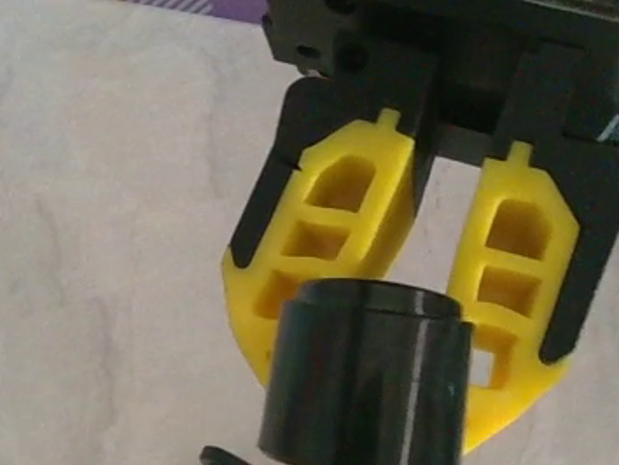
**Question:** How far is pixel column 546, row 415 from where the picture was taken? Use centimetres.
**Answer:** Approximately 42.1 cm.

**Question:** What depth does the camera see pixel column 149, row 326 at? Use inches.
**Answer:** Approximately 17.0 in.

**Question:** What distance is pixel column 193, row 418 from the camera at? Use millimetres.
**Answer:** Approximately 395 mm.

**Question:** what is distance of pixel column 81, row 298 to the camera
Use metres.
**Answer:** Approximately 0.440 m.

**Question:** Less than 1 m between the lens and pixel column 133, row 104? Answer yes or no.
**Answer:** Yes.

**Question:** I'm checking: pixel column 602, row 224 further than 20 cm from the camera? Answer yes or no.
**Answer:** No.

